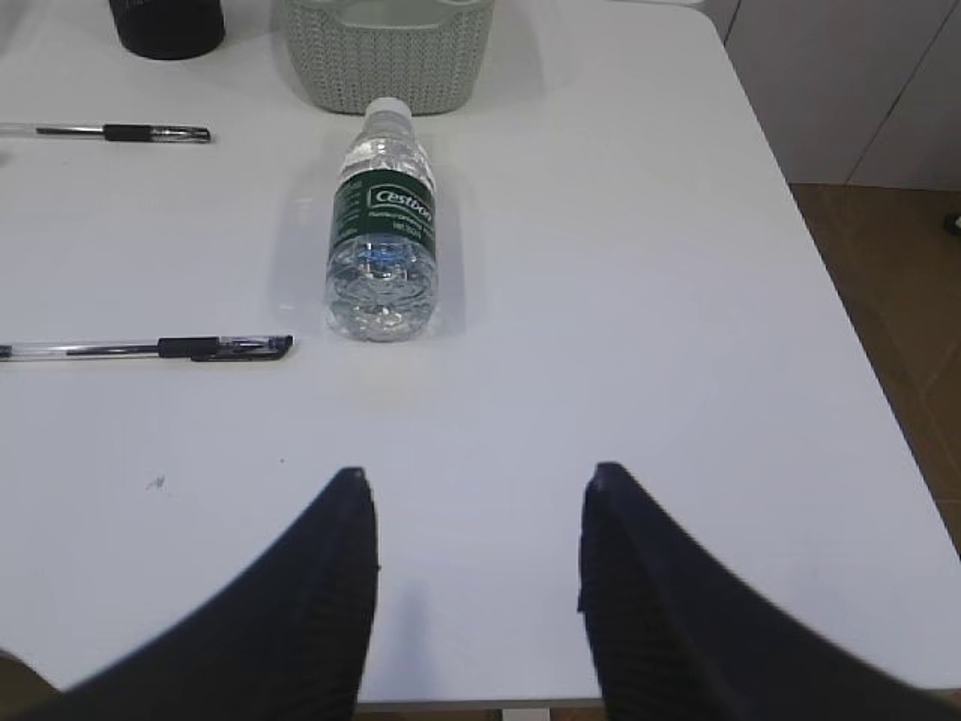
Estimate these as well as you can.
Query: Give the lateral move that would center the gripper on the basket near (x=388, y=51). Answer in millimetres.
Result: Looks like 51 mm left.
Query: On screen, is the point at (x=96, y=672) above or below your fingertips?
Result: In the picture, the point at (x=96, y=672) is below the fingertips.
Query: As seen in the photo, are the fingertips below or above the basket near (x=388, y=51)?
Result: In the photo, the fingertips are below the basket near (x=388, y=51).
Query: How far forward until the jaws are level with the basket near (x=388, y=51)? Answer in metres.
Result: Close to 0.43 m.
